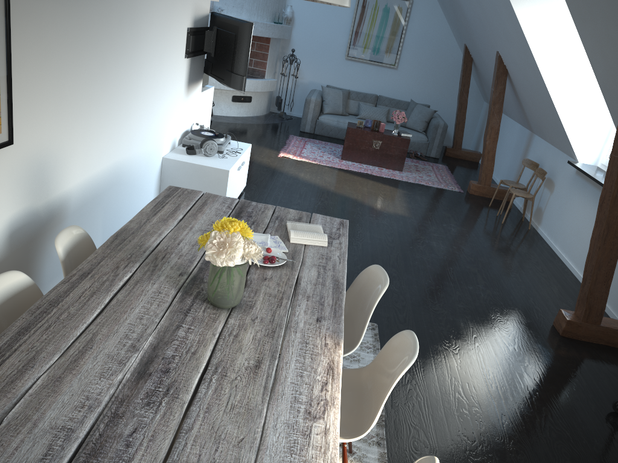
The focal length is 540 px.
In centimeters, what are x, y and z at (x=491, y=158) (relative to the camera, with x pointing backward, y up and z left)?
(-720, 99, -246)

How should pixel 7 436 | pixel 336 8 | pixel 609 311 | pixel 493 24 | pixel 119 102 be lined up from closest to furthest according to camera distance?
1. pixel 7 436
2. pixel 119 102
3. pixel 609 311
4. pixel 493 24
5. pixel 336 8

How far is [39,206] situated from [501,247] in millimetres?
4464

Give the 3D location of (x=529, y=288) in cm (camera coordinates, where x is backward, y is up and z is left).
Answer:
(-479, -51, -197)

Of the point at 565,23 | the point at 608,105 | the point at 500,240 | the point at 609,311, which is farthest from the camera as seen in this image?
the point at 500,240

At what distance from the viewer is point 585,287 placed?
399 cm

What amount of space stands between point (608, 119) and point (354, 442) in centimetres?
459

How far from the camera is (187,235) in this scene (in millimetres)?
2684

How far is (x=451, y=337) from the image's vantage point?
377cm

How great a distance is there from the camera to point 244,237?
2026mm

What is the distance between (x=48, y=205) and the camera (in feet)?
9.55

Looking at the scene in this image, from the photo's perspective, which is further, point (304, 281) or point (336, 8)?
point (336, 8)

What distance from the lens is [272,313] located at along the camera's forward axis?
2152 millimetres

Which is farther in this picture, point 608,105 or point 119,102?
point 608,105

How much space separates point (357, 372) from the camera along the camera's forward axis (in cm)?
243

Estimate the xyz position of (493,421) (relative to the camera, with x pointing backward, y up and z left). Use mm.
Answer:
(-3006, -1069, -1039)

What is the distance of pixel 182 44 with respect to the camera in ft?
15.3

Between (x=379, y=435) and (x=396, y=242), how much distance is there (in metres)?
2.73

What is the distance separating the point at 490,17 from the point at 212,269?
558cm

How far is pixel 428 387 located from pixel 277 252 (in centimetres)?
132

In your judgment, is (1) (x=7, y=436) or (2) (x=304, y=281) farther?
(2) (x=304, y=281)

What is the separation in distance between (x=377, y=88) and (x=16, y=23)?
828 cm

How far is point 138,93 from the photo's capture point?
12.7ft
